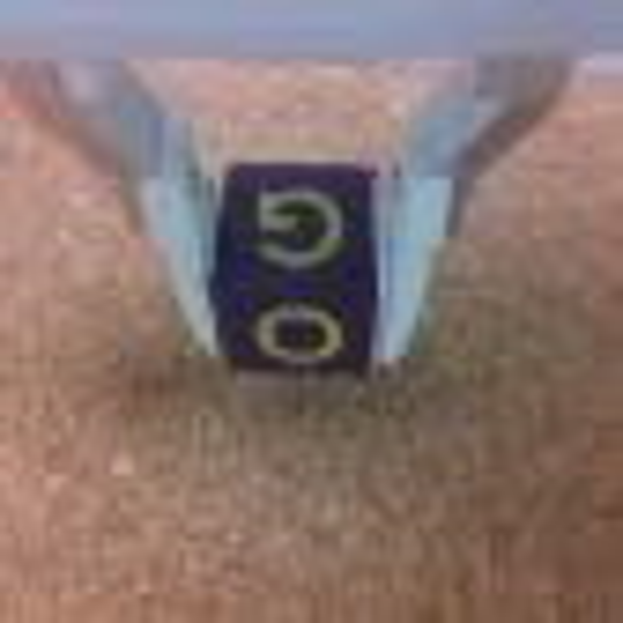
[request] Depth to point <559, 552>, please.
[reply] The depth is 19.1cm.
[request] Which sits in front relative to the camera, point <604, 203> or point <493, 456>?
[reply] The nearer one is point <493, 456>.
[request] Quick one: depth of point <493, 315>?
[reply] 22.8cm, roughly.
